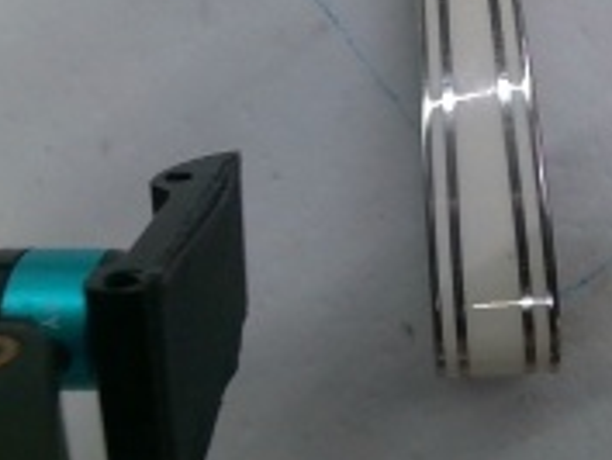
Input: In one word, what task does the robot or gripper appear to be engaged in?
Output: Grasping
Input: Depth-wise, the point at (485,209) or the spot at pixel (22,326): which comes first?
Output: The spot at pixel (22,326).
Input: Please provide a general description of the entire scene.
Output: A black gripper part with a teal metallic component enters from the left side of the view. On the right lies a long, off-white object with shiny, dark and silver stripes running along its length. Both appear against a pale grey background crossed by a thin blue line.
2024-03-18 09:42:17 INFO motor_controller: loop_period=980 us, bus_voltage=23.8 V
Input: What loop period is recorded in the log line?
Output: The recorded loop period is 980 us.
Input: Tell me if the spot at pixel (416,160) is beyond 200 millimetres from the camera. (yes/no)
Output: No.
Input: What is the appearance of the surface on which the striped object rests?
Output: The surface is pale grey with a few faint marks and a thin blue line.
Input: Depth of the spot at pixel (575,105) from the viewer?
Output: 117 millimetres.
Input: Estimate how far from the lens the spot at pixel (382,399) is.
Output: 126 millimetres.
